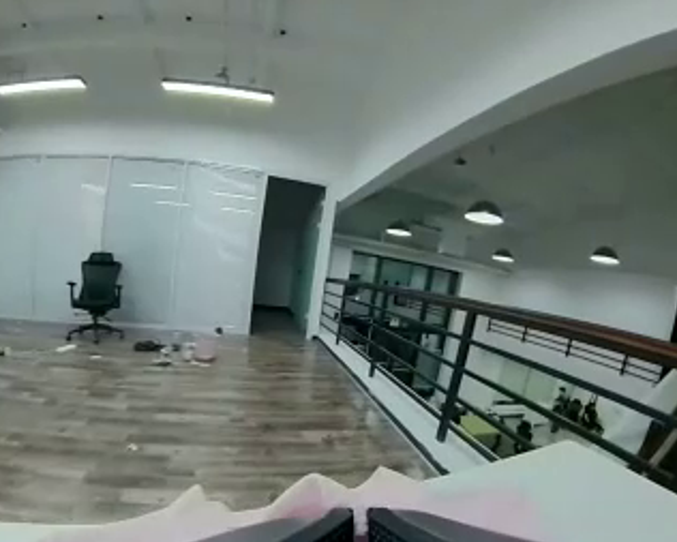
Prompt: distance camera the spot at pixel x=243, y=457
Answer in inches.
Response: 59.4 inches

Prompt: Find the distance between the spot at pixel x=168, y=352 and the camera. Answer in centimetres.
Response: 322.4 centimetres

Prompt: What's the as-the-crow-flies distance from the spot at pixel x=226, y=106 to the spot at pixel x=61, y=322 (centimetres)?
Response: 391.5 centimetres

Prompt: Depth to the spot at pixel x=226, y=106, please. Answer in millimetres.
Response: 4651 millimetres

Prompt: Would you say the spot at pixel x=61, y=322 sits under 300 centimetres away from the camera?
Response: no

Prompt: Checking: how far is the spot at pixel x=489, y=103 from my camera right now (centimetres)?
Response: 192.5 centimetres

